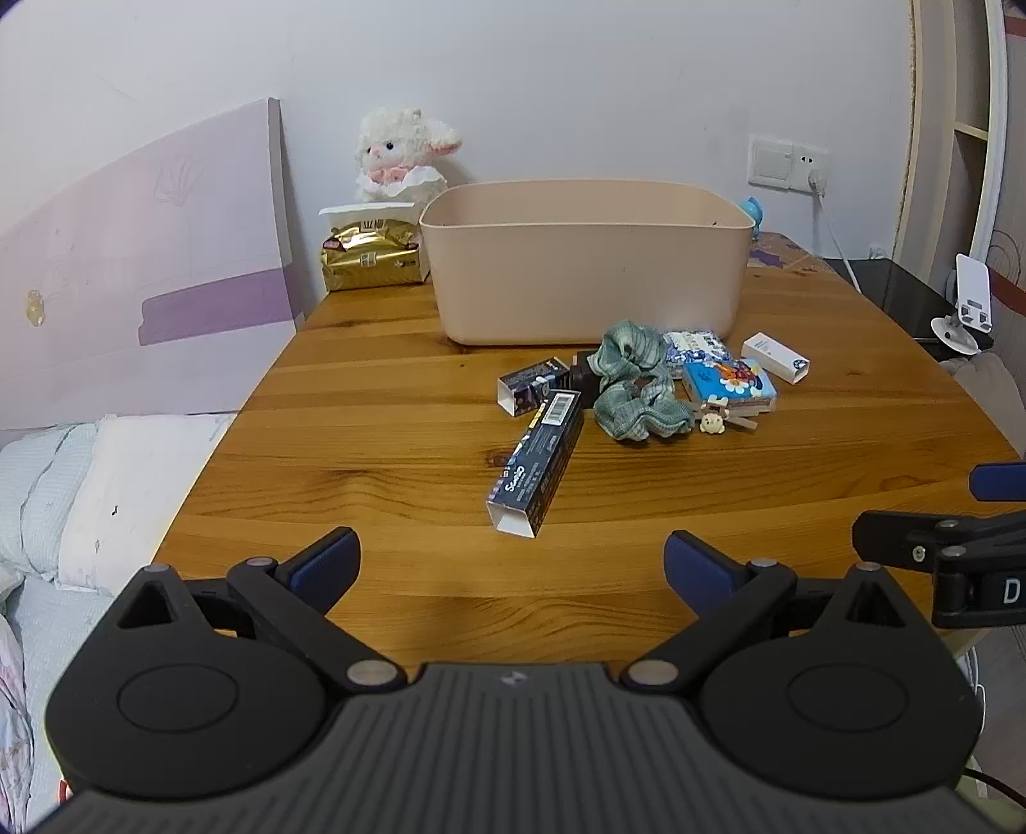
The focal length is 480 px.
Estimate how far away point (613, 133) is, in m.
0.66
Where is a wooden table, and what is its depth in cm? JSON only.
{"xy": [385, 461], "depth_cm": 32.4}
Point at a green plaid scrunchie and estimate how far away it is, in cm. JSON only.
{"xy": [635, 384], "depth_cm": 33.5}
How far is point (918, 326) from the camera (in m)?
0.54
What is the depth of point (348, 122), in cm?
64.0
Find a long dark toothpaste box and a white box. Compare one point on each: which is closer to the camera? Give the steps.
Long dark toothpaste box: at (539, 464), depth ≈ 27.8 cm
White box: at (776, 357), depth ≈ 37.4 cm
Depths: 27.8 < 37.4
Answer: long dark toothpaste box
